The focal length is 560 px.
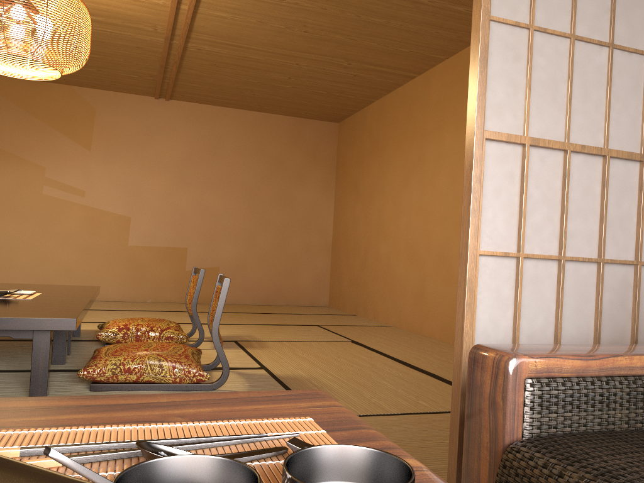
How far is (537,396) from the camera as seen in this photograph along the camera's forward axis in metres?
0.93

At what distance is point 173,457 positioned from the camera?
1.17ft

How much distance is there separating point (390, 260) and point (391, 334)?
3.38 feet

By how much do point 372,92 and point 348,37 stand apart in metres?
1.53

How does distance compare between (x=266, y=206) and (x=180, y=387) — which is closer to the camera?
(x=180, y=387)

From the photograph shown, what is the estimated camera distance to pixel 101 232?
21.7 feet

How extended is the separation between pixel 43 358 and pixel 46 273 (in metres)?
4.52

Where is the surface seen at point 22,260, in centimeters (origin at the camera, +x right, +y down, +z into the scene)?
(-341, 8, 635)

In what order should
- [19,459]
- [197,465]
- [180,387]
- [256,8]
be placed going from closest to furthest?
[197,465] → [19,459] → [180,387] → [256,8]

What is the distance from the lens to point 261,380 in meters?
2.96

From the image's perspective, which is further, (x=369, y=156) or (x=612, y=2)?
(x=369, y=156)

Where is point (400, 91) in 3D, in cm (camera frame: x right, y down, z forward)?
(83, -169, 583)

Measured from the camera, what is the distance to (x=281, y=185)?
289 inches

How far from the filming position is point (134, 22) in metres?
4.57

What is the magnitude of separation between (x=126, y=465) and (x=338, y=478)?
166mm

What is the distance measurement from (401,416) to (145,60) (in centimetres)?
451

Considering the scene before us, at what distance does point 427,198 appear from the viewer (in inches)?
204

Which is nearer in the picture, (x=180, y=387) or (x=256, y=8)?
(x=180, y=387)

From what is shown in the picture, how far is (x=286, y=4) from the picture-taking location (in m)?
4.08

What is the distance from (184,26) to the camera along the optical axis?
4.54 metres

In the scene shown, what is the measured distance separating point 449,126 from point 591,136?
194 centimetres

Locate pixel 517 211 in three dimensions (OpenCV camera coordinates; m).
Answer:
(0.90, -0.19, 2.56)

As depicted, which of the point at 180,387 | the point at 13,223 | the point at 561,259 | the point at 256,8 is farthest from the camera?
the point at 13,223
